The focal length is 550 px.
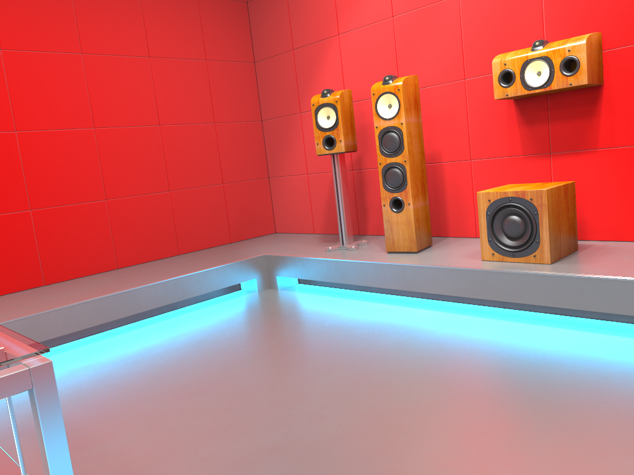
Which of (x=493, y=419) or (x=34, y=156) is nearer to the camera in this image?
(x=493, y=419)

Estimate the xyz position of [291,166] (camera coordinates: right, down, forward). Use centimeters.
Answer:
(-22, -60, 466)

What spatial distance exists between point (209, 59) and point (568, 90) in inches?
108

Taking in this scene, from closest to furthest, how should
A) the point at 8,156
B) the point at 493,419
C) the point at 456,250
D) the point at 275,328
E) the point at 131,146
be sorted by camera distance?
1. the point at 493,419
2. the point at 275,328
3. the point at 456,250
4. the point at 8,156
5. the point at 131,146

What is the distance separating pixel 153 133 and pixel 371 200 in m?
1.70

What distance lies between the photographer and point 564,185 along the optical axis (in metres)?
2.70

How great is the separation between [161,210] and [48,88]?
112 centimetres

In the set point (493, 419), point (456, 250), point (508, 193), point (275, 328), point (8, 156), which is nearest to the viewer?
point (493, 419)

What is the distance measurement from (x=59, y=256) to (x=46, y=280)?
17 centimetres

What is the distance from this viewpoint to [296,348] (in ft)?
8.48

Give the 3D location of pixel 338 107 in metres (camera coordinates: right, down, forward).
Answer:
(0.14, -0.83, 3.49)

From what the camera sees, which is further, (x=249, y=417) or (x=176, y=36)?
(x=176, y=36)

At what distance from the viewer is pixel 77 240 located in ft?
12.2

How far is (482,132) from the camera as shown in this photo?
11.1ft

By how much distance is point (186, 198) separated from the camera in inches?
170

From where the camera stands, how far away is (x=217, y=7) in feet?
14.7

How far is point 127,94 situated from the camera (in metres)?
3.96

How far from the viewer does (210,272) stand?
11.6ft

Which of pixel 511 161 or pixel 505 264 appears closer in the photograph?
pixel 505 264

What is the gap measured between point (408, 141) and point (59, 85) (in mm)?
2326

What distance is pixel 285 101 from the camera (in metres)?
4.57

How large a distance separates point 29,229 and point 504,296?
2901 millimetres

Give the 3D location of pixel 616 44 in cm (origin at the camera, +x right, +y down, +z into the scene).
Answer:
(152, -98, 278)
